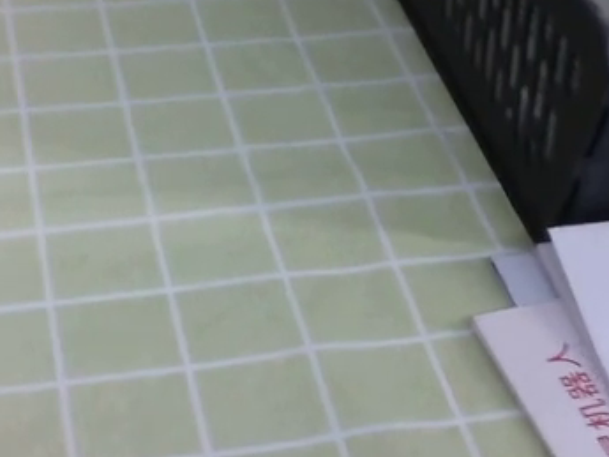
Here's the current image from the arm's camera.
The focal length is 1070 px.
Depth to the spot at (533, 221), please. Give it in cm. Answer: 47.1 cm
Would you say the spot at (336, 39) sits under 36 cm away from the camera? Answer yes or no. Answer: No
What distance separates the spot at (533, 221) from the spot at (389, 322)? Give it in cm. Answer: 8.6 cm
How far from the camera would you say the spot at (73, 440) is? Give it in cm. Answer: 37.5 cm
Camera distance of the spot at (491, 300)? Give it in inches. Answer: 17.5 in
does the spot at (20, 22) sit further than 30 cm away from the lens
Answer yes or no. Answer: Yes
